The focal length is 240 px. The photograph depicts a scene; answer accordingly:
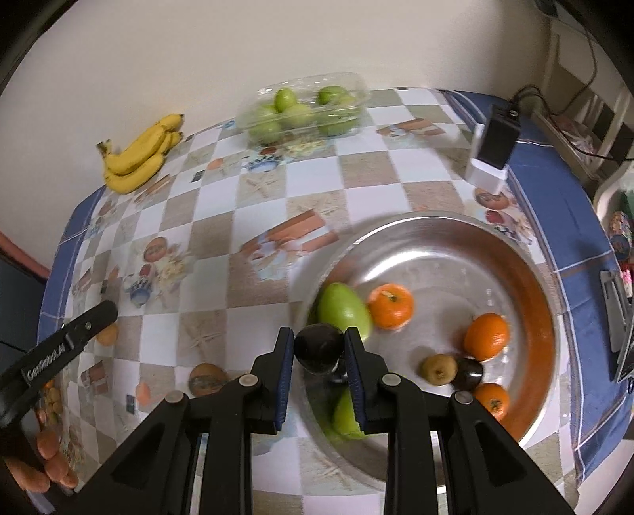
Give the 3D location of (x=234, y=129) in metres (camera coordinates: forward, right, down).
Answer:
(0.369, -0.148, -0.259)

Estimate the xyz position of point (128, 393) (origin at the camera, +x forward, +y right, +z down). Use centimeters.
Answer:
(20.9, -23.6, 15.2)

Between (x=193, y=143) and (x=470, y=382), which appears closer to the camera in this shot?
(x=470, y=382)

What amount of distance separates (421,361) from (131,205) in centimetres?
51.1

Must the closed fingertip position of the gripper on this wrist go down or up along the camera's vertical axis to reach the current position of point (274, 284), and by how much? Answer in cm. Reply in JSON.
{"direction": "up", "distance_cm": 2.5}

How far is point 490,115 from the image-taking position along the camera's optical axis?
0.523ft

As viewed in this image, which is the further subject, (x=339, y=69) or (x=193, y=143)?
(x=193, y=143)

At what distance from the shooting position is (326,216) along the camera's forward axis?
0.249 m

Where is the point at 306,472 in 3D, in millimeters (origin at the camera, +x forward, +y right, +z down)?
(156, -8, 171)

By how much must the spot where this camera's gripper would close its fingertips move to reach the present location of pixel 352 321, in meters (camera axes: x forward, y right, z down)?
(0.037, 0.024, -0.002)

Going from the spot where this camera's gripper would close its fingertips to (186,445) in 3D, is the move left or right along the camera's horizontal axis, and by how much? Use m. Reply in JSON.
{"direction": "left", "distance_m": 0.041}

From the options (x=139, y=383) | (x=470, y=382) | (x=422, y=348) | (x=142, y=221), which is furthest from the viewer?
(x=142, y=221)

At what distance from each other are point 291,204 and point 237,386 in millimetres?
222

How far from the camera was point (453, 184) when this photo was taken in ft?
0.786

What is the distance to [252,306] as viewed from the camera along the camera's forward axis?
22.6 centimetres

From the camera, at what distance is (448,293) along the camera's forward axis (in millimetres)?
195

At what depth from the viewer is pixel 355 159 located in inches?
10.91

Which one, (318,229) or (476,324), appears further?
(318,229)

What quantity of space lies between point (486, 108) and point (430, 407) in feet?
1.659

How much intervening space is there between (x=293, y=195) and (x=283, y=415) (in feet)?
0.787

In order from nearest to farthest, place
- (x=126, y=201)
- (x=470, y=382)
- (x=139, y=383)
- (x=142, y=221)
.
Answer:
(x=470, y=382)
(x=139, y=383)
(x=142, y=221)
(x=126, y=201)

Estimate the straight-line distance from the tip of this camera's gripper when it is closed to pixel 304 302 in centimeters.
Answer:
5.8

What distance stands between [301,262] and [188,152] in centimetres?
34.4

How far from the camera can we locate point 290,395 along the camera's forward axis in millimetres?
187

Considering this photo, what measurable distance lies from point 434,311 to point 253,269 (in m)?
0.178

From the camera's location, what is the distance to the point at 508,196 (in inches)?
8.66

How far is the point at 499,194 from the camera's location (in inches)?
8.82
